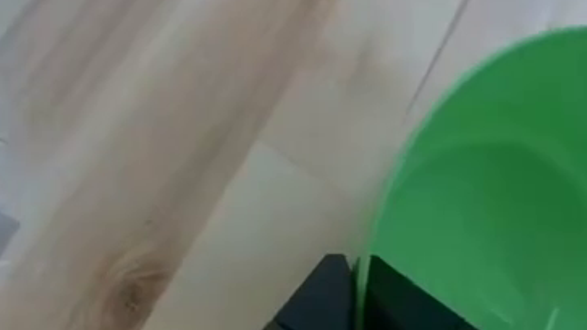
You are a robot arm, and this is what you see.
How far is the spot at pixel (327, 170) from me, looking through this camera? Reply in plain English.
Close to 182 mm.
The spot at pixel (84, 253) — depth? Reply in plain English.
Roughly 150 mm from the viewpoint.
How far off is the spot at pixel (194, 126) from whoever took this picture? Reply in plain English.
Somewhere near 167 mm.
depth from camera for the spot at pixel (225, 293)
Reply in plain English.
Approximately 162 mm.
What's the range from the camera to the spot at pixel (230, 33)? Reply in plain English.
I'd say 177 mm.
